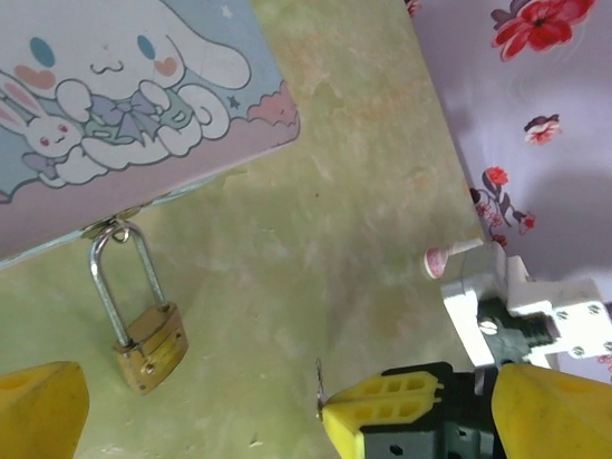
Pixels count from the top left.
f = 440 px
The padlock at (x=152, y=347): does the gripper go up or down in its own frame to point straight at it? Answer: Down
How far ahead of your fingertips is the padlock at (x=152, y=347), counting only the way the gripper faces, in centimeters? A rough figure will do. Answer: ~6 centimeters
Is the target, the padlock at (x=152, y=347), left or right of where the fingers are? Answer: Left
